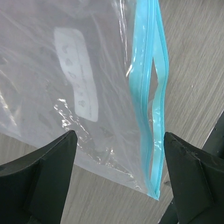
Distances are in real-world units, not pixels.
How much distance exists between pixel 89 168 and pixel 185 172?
0.822ft

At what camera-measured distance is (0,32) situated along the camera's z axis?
30.0 cm

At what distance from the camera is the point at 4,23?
0.295m

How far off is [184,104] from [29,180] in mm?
243

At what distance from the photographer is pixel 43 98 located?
31.3 cm

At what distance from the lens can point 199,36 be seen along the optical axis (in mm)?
243

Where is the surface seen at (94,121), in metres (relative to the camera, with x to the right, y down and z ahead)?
(-0.029, 0.016, 0.303)

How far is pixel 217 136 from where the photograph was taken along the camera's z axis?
272 mm

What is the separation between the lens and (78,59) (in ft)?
0.934

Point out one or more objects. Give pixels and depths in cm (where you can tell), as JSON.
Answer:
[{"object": "grey wood-grain table", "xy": [208, 56], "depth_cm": 24.6}, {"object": "zip-top bag", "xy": [45, 79], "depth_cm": 30.3}, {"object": "zipper", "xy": [160, 94]}, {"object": "pale rounded rectangular label", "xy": [78, 75], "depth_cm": 29.0}]

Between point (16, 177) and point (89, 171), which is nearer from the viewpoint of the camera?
point (16, 177)

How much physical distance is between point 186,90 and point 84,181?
0.235 meters

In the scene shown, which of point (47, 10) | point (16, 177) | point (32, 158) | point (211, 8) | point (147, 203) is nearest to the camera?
point (16, 177)

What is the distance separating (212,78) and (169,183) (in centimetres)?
18.4

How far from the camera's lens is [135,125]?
284 millimetres

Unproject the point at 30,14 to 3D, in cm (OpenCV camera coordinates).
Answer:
(-12.2, -14.7, 28.4)

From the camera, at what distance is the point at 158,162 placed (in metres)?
0.224

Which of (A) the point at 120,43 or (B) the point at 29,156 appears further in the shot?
(A) the point at 120,43
